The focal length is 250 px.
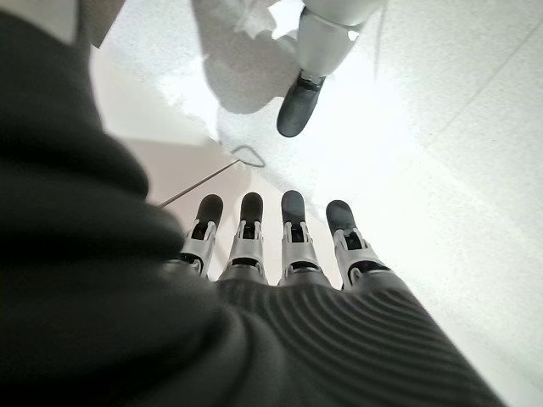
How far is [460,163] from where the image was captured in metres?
0.51

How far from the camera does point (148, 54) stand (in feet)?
1.72

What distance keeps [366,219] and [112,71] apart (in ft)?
1.81

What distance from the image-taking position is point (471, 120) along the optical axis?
48.7cm

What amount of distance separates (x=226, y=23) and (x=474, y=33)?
460 mm

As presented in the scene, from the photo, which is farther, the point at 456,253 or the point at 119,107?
the point at 456,253

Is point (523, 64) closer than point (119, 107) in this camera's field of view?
No

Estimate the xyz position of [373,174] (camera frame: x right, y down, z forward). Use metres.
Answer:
(0.259, -0.066, 0.532)

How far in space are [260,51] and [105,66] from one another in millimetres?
283

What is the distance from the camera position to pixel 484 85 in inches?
18.44

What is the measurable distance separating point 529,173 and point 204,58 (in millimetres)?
698

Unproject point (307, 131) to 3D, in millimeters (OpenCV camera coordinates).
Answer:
(119, -156, 527)

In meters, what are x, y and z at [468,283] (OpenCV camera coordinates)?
(0.480, 0.172, 0.553)

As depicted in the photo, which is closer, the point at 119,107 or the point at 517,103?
the point at 119,107

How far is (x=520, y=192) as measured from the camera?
508 millimetres

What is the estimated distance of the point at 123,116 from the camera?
285 millimetres

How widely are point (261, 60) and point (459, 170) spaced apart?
18.00 inches

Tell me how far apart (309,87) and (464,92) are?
0.984ft

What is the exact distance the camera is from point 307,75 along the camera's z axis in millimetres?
424

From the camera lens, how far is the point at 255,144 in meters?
0.54

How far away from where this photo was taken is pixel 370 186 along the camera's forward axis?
539mm
